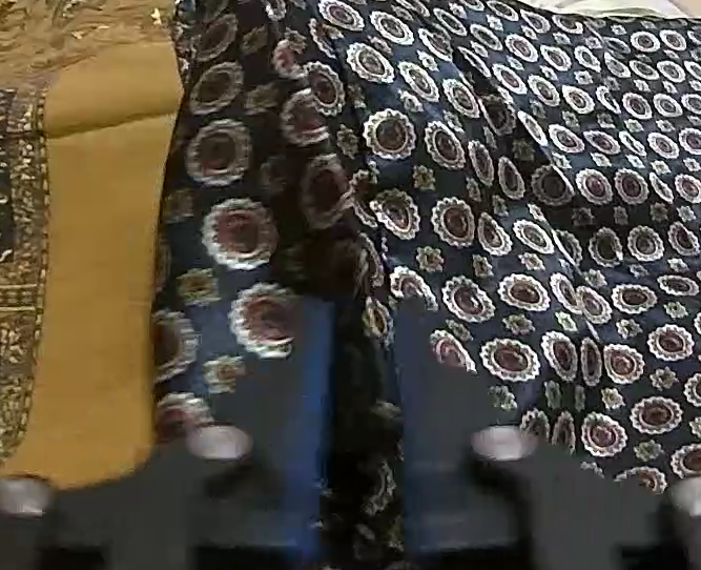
Work out how far pixel <648, 61> is from the camera's viewpoint.
Answer:
Approx. 289mm
Out of pixel <139, 61> and pixel <304, 148>, which one is the farther away?
Answer:
Pixel <139, 61>
Report the depth difference of pixel <91, 59> with respect to pixel <310, 352>.
Answer:
Approx. 98mm
